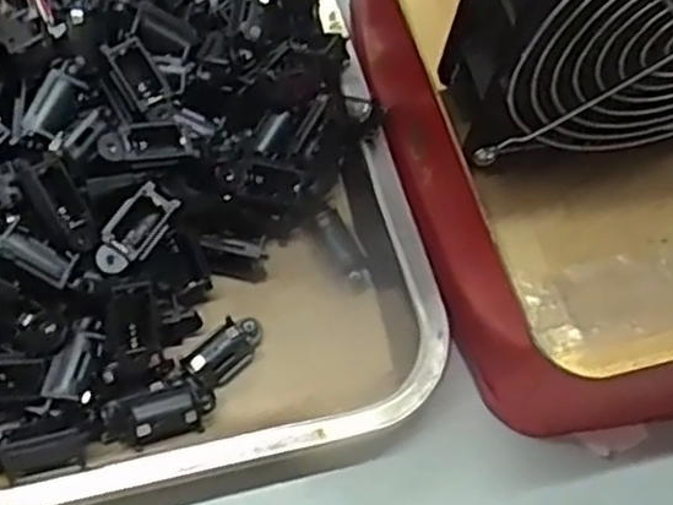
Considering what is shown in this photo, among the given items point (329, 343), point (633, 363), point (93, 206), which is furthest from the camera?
point (329, 343)

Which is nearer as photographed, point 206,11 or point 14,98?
point 14,98

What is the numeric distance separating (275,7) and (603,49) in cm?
16.1

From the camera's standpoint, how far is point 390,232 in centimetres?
33.8

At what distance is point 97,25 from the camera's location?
0.324 metres

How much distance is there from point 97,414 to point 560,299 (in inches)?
6.66

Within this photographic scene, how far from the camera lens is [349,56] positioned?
37.1 centimetres

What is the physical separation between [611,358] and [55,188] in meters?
0.200

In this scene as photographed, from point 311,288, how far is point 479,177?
87 mm

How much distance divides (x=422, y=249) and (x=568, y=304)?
0.233ft

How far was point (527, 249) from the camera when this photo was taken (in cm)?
28.5

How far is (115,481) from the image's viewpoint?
0.282 meters

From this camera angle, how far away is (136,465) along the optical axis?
284 mm

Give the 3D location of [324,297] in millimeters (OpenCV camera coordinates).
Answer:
(-5, 19, 338)

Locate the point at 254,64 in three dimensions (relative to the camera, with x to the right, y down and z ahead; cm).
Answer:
(-3.6, -8.0, 35.4)

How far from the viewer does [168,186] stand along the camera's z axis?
311 millimetres

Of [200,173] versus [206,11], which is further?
[206,11]

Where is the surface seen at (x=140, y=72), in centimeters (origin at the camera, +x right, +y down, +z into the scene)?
(-7.8, -7.1, 32.5)

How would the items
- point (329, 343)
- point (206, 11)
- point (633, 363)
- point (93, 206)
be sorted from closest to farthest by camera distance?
point (633, 363) < point (93, 206) < point (329, 343) < point (206, 11)

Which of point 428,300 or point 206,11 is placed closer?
point 428,300

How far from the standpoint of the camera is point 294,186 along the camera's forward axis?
0.332 metres

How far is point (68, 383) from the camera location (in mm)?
281

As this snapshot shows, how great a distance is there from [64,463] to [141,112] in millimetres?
135
